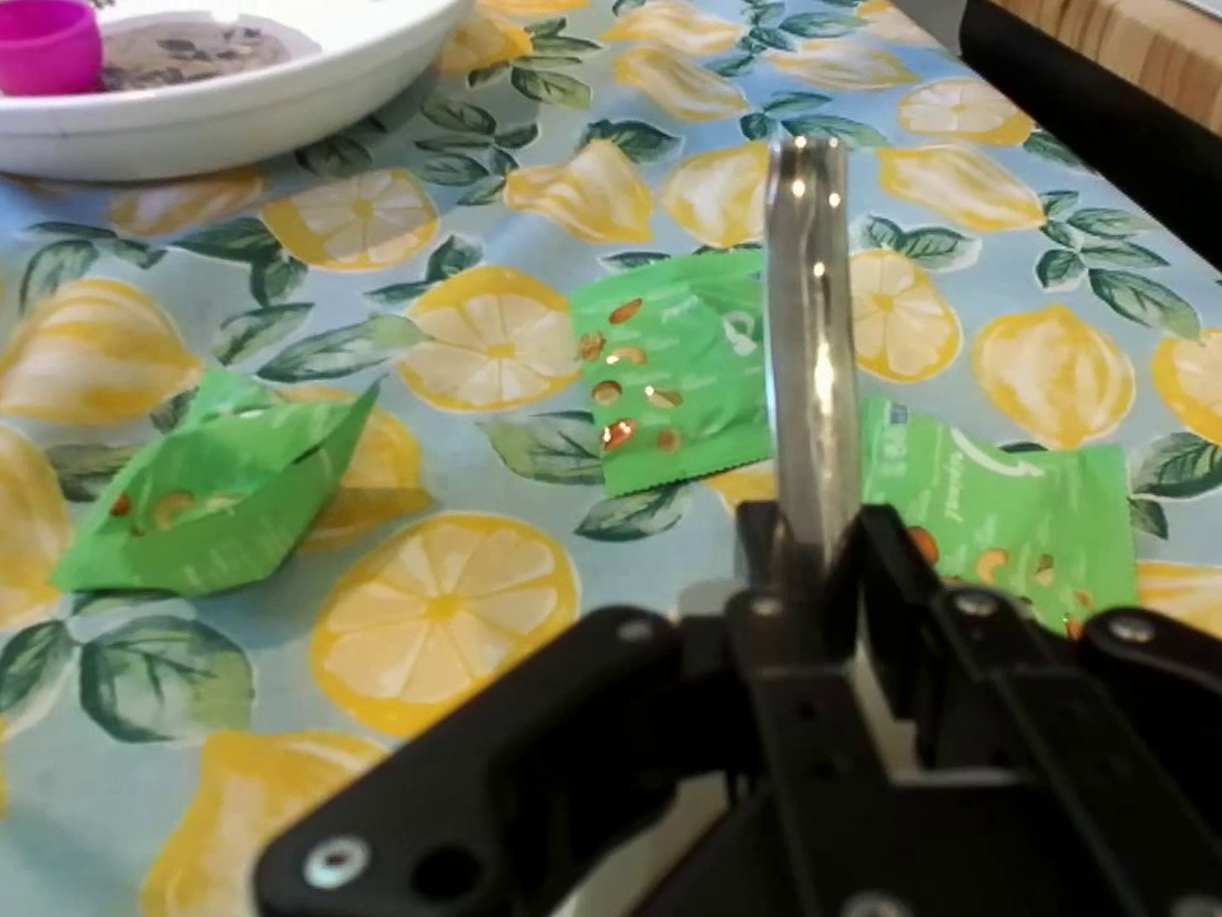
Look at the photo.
From this photo, how wide is the shiny handle at pixel (811, 343) (mm)? -> around 16 mm
Let me know the depth of the cloth at pixel (472, 483). Report lengths in mm. -> around 316 mm
Which of the two, the white dish at pixel (155, 142) or the shiny handle at pixel (811, 343), is further from the camera? -> the white dish
How long is the shiny handle at pixel (811, 343) please (mm)? -> around 77 mm
